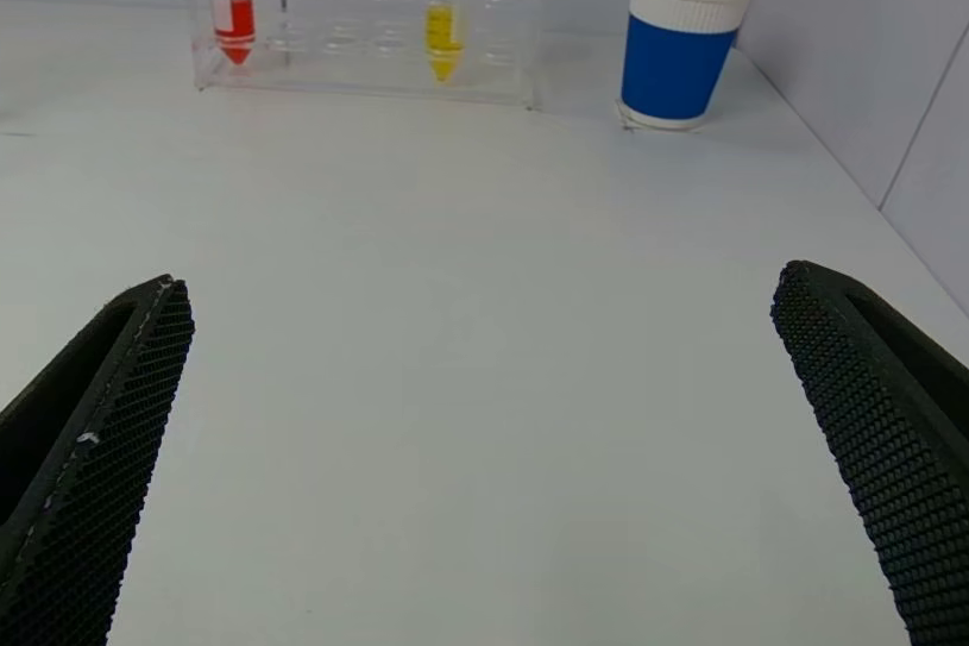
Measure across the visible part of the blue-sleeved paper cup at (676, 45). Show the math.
Actual span: about 6.2 cm
Opposite edges: (626, 41), (727, 51)
Apparent span = sqrt((727 - 626)^2 + (51 - 41)^2) = 101 px
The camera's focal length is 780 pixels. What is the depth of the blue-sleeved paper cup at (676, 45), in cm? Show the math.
Depth = focal length * actual span / apparent span = 780 * 6.2 / 101 = 47.9 cm
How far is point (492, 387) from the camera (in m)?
0.309
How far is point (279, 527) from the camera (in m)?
0.251
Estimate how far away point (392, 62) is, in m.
0.520
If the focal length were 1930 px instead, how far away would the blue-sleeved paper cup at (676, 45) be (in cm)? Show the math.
Depth = focal length * actual span / apparent span = 1930 * 6.2 / 101 = 118.5 cm
